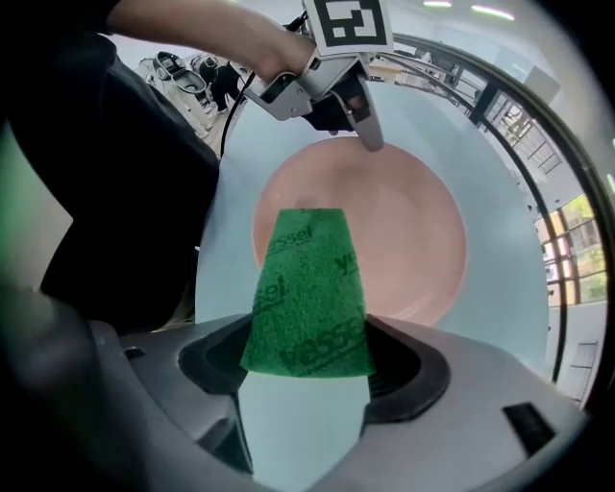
**Tell me whether the spot at (252, 146) is closer to the camera than the scrubber located at (308, 288).**
No.

**Tell me whether the spot at (305, 231) is closer to the camera than the spot at (333, 204).**
Yes.

**Tell me whether the spot at (326, 159) is closer to the camera than the spot at (276, 249).**
No.

